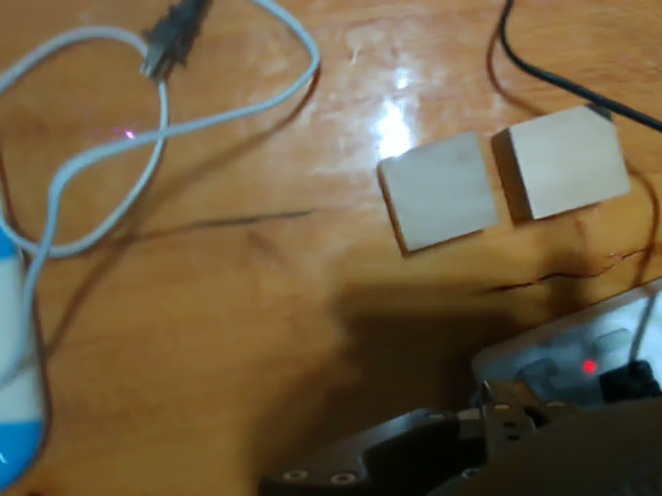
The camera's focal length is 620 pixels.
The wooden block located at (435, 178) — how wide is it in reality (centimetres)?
Probably around 5.0 centimetres.
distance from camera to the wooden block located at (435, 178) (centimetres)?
30.3 centimetres, roughly.
